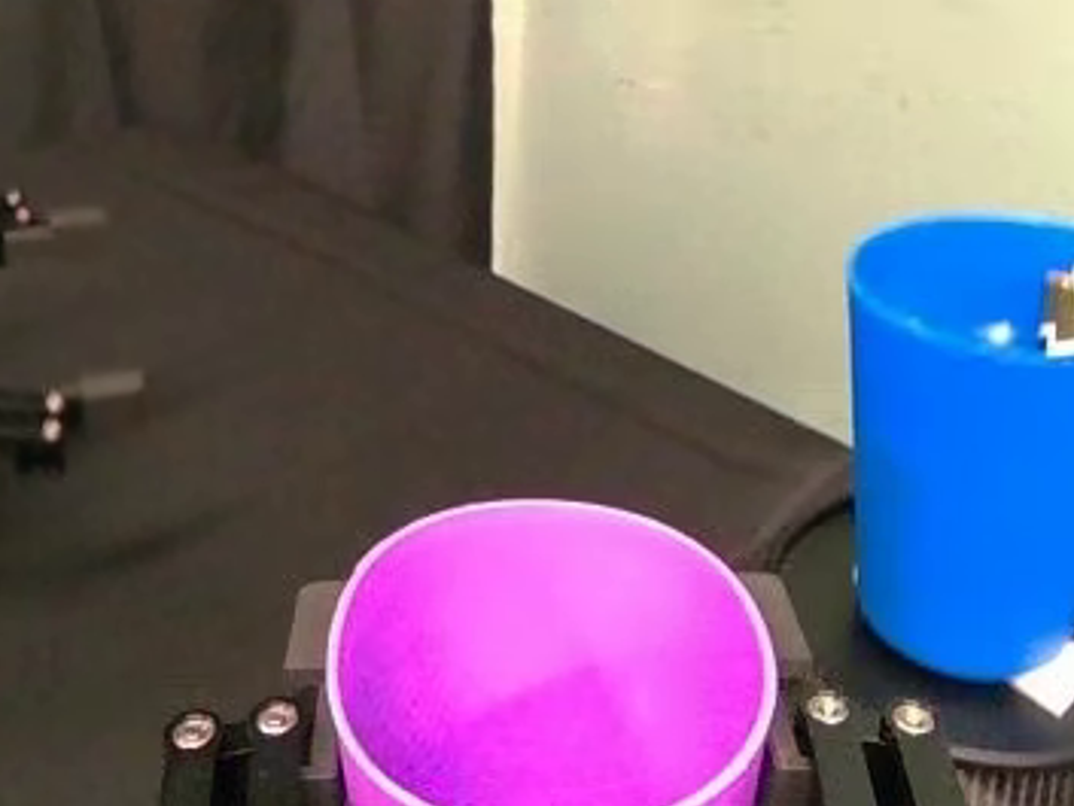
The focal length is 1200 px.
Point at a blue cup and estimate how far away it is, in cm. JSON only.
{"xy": [996, 448], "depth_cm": 21.4}
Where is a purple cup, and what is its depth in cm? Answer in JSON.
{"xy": [552, 673], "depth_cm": 16.6}
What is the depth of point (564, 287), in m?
1.06
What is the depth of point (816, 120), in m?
0.81
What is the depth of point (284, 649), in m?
0.40
